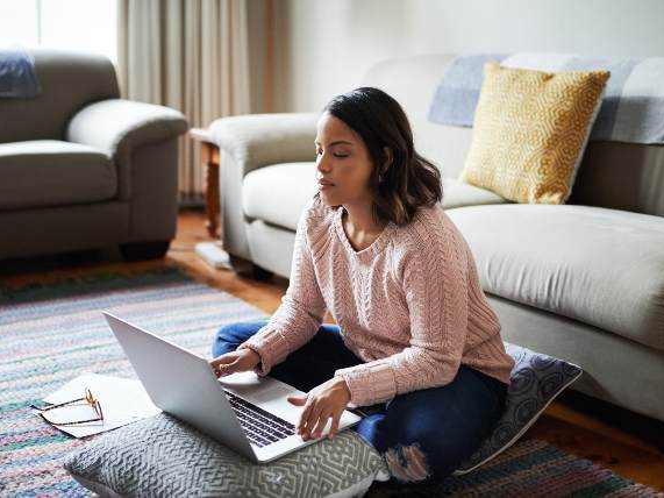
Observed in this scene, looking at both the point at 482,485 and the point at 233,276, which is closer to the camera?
the point at 482,485

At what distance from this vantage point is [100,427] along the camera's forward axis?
2025 millimetres

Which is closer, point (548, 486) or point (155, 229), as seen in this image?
point (548, 486)

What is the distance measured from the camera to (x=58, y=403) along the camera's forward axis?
2202 millimetres

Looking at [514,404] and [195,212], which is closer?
[514,404]

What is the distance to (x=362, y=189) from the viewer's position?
1685 mm

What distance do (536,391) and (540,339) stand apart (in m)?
0.37

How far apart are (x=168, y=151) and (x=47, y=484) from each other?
77.7 inches

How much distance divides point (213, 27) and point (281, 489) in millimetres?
3566

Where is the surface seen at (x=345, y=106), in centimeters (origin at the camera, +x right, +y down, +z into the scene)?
(2, -25, 163)

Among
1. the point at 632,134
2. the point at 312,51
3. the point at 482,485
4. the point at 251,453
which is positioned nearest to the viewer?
the point at 251,453

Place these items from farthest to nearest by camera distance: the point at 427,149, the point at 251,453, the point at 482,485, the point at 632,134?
the point at 427,149 → the point at 632,134 → the point at 482,485 → the point at 251,453

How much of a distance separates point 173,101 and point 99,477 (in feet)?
10.6

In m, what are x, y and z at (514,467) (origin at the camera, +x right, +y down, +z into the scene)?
(0.38, 0.45, 1.95)

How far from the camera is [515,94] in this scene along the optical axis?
2.85 m

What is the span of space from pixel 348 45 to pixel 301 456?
3.16 meters

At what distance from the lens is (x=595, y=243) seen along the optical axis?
7.05 ft

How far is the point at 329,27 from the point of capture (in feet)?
14.7

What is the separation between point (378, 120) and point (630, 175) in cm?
130

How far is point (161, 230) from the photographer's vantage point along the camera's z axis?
3.68 metres

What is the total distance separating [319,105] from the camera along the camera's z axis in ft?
15.2

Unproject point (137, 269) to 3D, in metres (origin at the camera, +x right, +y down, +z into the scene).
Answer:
(-0.75, 0.08, 3.59)

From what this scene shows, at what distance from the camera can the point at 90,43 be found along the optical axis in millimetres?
4488
